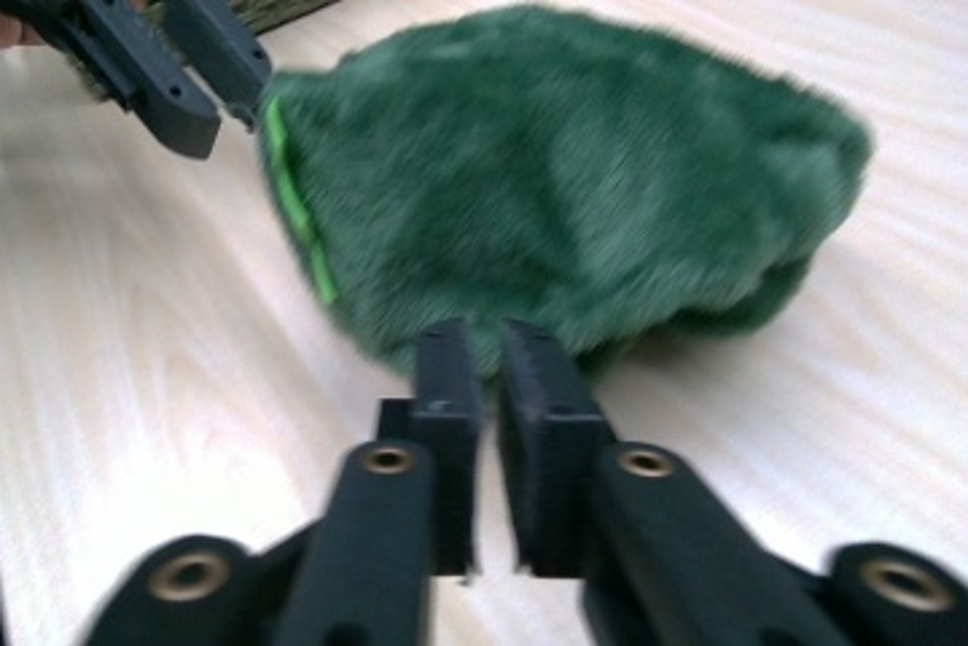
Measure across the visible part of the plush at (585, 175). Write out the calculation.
Actual size ~ 15.5 cm
Endpoints: (286, 226), (864, 129)
Size in the image = sqrt((864 - 286)**2 + (226 - 129)**2) = 586 px
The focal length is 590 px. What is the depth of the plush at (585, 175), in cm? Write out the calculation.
Depth = focal length * actual size / size in the image = 590 * 15.5 / 586 = 15.6 cm
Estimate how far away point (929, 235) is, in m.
0.189
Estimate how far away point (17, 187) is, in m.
0.286
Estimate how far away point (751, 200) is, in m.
0.145
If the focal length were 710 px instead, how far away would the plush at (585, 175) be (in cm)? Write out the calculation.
Depth = focal length * actual size / size in the image = 710 * 15.5 / 586 = 18.8 cm
